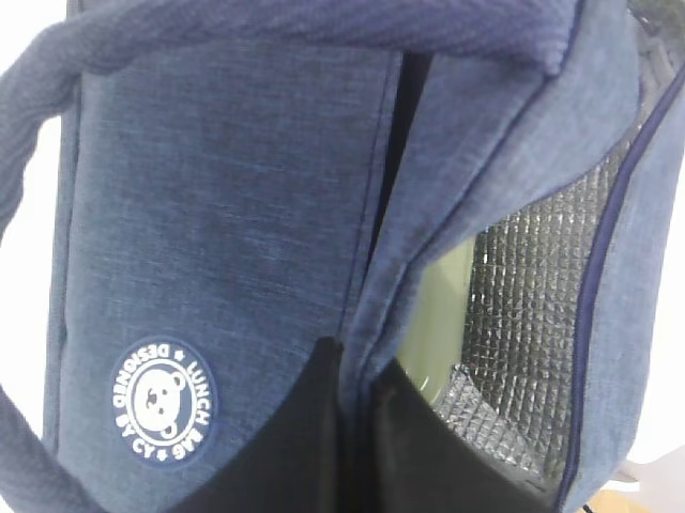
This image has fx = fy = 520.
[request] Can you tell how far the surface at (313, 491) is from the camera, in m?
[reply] 0.065 m
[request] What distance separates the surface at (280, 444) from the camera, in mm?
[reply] 77 mm
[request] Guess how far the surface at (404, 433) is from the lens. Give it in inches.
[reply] 3.2 in
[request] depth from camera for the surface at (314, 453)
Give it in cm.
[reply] 7.5 cm
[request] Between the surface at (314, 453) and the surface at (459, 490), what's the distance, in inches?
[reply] 0.8 in
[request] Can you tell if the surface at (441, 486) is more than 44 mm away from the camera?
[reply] yep
